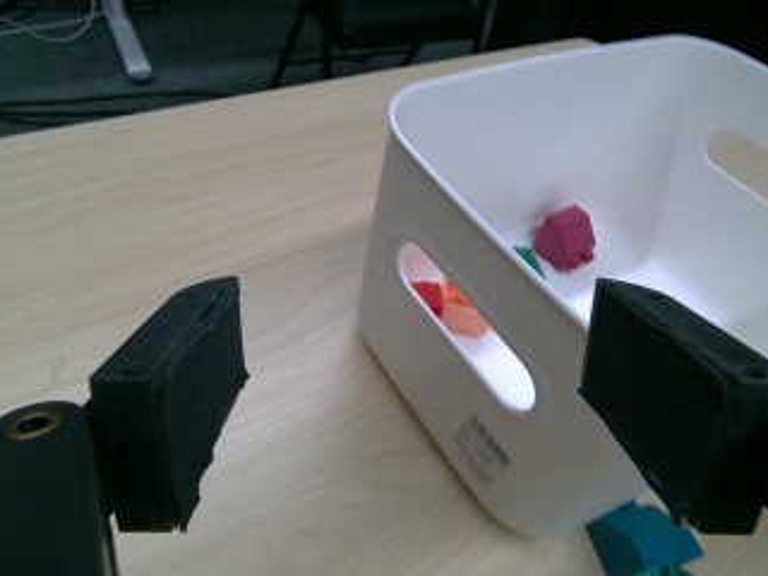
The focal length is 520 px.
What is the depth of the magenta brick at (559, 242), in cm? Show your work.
Real span ≈ 3.9 cm
Edges: (539, 253), (590, 227)
Span in the image = √((590 - 539)² + (253 - 227)²) = 57 px
Distance = focal length · real span / span in the image = 520 · 3.9 / 57 = 35.6 cm
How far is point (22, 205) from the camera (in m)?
0.345
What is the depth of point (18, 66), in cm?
154.0
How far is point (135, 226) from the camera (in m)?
0.348
